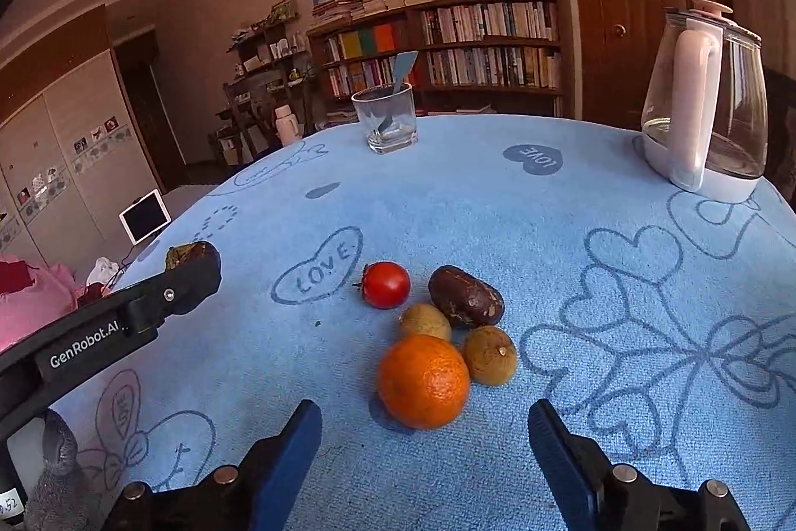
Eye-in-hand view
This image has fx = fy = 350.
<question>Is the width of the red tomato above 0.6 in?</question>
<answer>Yes</answer>
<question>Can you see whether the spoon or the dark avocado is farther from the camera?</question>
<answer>The spoon.</answer>
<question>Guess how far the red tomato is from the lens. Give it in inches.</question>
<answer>That's 7.5 in.</answer>
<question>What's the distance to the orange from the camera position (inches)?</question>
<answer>About 5.1 in from the camera.</answer>
